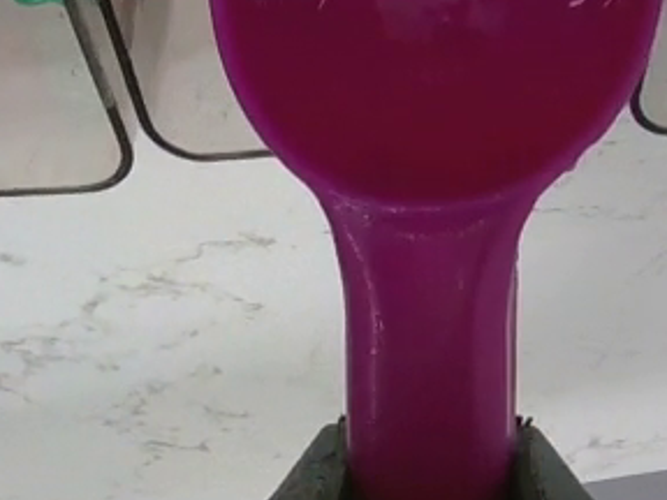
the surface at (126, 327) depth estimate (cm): 29.4
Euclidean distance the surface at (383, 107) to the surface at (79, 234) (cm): 16.9
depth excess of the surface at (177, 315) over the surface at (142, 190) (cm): 4.2
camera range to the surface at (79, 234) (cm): 26.0
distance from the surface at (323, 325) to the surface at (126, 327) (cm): 6.2
